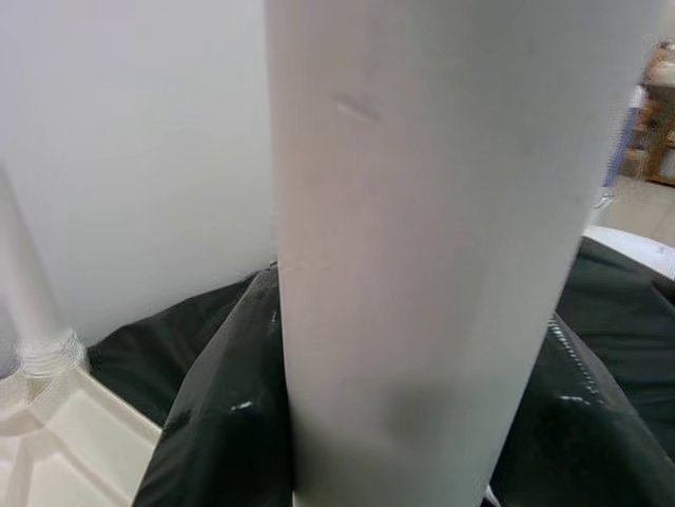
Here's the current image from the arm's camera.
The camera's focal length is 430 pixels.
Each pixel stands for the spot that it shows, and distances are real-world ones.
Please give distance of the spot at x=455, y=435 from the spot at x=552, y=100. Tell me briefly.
43 millimeters
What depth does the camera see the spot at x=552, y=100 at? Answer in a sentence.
The spot at x=552, y=100 sits about 46 millimeters away.
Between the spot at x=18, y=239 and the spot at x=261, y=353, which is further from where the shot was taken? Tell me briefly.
The spot at x=18, y=239, I'd say.
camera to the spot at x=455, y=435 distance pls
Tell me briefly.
Around 57 millimeters.
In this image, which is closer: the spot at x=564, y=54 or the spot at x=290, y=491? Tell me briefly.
the spot at x=564, y=54
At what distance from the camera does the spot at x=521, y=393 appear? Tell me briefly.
59 millimeters or so.
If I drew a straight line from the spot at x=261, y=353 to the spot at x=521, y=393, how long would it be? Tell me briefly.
About 37 millimeters apart.
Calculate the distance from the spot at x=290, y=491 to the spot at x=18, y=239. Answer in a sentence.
They're about 457 millimeters apart.
